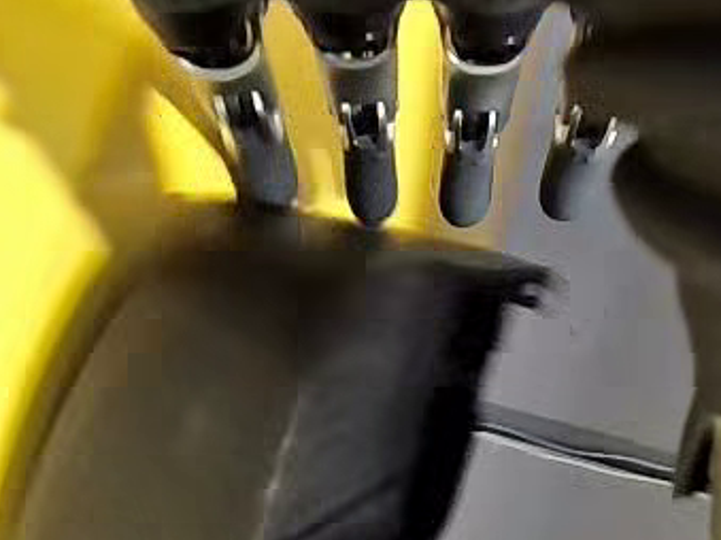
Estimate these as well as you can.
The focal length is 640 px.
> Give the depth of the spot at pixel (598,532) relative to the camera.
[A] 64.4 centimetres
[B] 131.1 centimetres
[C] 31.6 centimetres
[A] 64.4 centimetres
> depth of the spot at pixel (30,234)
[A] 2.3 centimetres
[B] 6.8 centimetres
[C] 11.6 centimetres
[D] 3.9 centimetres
[C] 11.6 centimetres
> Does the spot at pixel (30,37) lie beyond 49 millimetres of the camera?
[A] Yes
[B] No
[A] Yes
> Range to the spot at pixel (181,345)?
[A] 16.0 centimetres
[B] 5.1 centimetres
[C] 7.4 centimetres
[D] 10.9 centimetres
[D] 10.9 centimetres
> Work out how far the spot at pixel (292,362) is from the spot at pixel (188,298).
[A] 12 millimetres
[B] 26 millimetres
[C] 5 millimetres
[B] 26 millimetres
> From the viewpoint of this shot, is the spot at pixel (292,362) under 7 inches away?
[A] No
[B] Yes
[B] Yes
